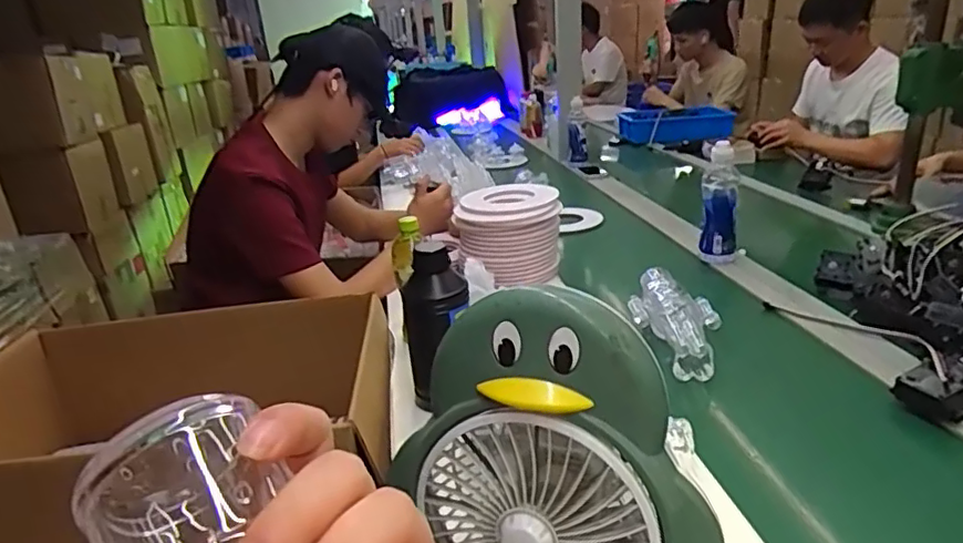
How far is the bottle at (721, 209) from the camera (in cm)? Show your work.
Edges: (720, 140), (717, 263)
Physical size ≈ 24.2 cm
Size in pixels = √((720 − 717)² + (263 − 140)²) = 123 px
Focal length ≈ 640 px
Distance from the camera = focal length × physical size / size in pixels = 640 × 24.2 / 123 = 125.9 cm
